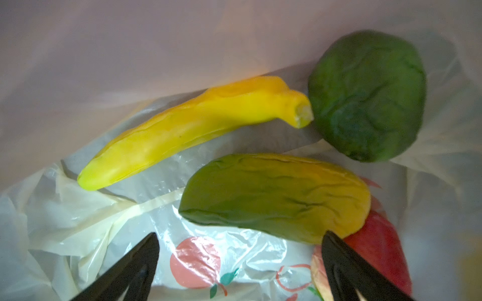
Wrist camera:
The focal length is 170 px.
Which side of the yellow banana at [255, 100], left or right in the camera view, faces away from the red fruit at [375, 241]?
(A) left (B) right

(A)

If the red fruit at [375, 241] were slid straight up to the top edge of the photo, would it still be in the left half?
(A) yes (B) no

(B)

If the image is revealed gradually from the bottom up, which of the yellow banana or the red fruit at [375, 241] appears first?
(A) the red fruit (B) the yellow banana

(A)

